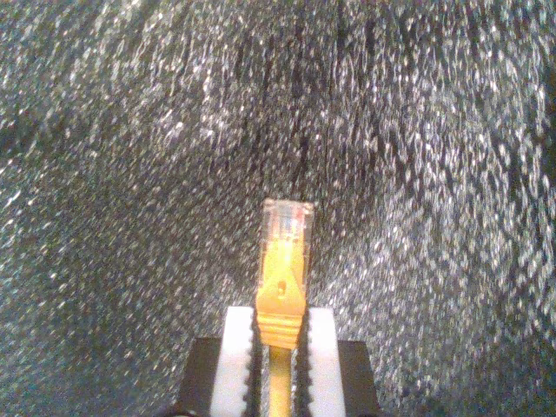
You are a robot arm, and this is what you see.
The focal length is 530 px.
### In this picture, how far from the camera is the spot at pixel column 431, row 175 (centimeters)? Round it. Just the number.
34

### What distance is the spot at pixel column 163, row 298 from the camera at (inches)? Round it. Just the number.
14

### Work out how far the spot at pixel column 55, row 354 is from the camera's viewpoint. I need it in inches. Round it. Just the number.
14

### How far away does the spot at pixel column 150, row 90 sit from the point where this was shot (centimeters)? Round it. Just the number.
33

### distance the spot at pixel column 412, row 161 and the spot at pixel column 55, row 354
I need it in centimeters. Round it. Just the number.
27

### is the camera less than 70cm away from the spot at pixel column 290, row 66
yep

